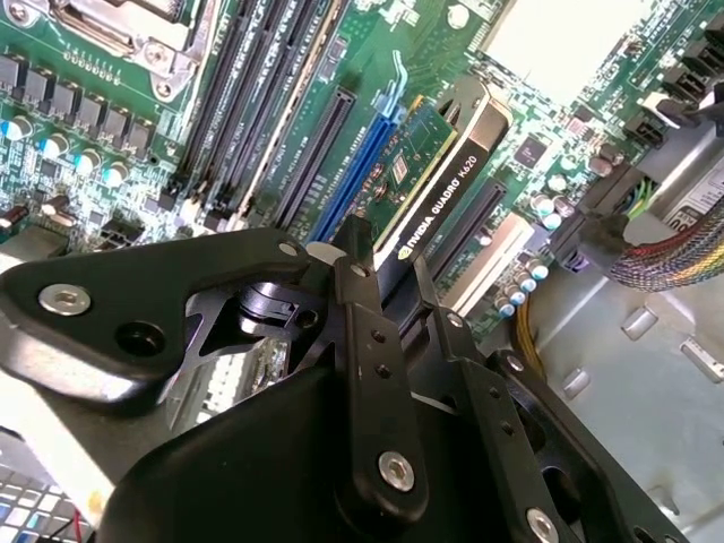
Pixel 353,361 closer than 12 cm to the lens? yes
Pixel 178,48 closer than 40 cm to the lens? yes
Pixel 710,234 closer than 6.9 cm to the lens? no
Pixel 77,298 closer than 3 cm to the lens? no
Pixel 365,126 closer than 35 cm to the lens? yes
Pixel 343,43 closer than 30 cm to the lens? yes
